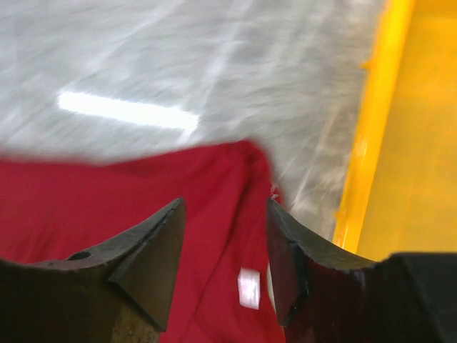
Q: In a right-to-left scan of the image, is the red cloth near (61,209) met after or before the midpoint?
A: After.
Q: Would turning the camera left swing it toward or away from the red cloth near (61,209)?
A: Toward.
